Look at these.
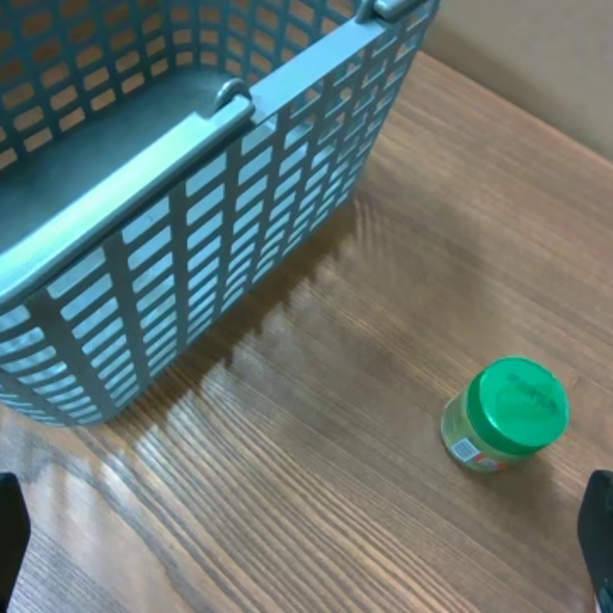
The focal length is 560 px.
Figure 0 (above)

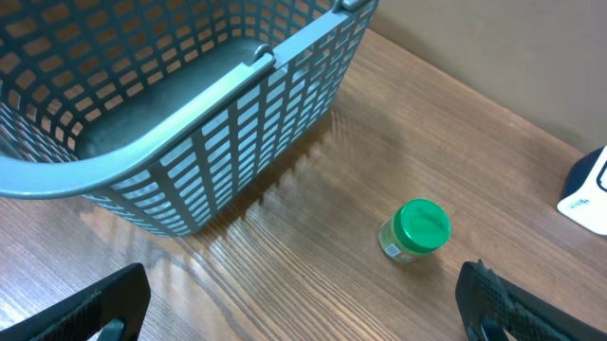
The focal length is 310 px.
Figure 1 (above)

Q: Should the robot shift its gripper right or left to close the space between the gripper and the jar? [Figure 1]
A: right
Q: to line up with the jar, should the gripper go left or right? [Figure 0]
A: right
